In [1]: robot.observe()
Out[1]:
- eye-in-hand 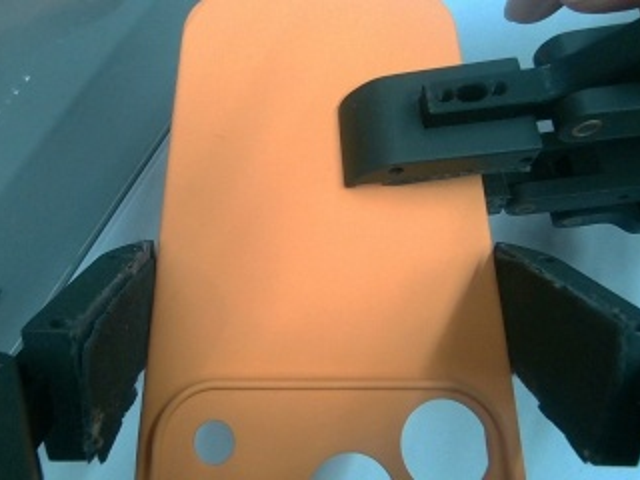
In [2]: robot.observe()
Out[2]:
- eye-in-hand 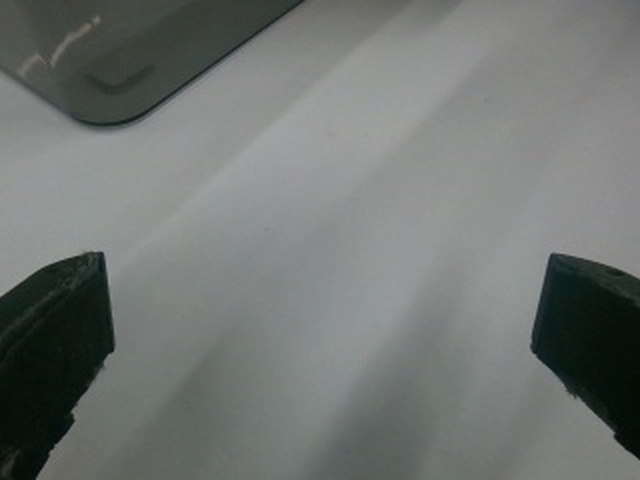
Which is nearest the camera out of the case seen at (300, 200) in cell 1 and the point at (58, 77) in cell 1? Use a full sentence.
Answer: Checking the case seen at (300, 200) in cell 1 against the point at (58, 77) in cell 1, the one with less depth is the case seen at (300, 200) in cell 1.
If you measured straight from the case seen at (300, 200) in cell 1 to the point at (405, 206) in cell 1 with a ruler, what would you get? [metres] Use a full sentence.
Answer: The point at (405, 206) in cell 1 lies at a distance from the case seen at (300, 200) in cell 1 of about 0.021 meters.
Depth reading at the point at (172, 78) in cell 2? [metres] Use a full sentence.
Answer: The camera depth at the point at (172, 78) in cell 2 is 0.180 meters.
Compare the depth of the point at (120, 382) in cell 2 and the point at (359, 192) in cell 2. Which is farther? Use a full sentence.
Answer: Of the pair the point at (120, 382) in cell 2 and the point at (359, 192) in cell 2, the one farther out is the point at (359, 192) in cell 2.
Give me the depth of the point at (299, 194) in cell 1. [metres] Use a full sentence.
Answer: From the lens, the point at (299, 194) in cell 1 is about 0.089 meters away.
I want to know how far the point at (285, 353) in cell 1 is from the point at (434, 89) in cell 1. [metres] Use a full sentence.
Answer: The straight-line distance between the point at (285, 353) in cell 1 and the point at (434, 89) in cell 1 is 0.056 meters.
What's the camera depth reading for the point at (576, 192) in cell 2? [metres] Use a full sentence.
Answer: From where the picture was taken, the point at (576, 192) in cell 2 is about 0.172 meters away.
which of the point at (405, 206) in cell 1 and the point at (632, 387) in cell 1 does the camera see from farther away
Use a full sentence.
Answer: Looking at the point at (405, 206) in cell 1 and the point at (632, 387) in cell 1, the one further back is the point at (405, 206) in cell 1.
